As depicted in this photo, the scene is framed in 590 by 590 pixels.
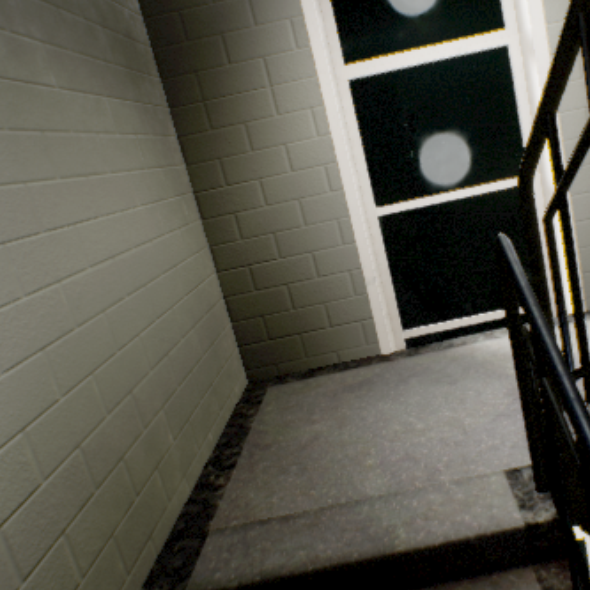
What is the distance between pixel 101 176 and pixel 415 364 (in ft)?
6.41

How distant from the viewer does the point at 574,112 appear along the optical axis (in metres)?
3.09

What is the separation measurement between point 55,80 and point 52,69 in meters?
0.04

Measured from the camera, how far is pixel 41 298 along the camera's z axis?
1.93 m

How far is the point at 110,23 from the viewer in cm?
287

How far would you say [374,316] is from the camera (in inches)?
140

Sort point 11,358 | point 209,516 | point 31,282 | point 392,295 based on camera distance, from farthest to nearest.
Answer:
point 392,295 > point 209,516 > point 31,282 > point 11,358

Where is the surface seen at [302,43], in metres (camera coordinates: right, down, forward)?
(0.06, -1.44, 3.22)

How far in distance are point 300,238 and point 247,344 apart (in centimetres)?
78

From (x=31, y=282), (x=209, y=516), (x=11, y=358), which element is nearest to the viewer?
(x=11, y=358)

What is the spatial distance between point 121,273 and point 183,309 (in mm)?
595

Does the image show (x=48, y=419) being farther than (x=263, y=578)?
No

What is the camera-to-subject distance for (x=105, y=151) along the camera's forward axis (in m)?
2.54

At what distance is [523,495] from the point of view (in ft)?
6.39

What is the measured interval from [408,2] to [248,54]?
996 millimetres

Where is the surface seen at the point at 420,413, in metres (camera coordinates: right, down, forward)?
(0.63, 0.58, 2.74)

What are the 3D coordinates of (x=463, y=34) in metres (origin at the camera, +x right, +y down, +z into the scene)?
(1.02, -1.58, 3.24)

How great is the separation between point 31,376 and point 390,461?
140 centimetres

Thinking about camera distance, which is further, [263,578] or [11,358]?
[263,578]

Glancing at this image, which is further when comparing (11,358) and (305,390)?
(305,390)

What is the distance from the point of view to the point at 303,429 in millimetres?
2937

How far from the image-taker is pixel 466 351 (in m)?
3.29

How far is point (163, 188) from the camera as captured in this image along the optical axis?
3093 millimetres
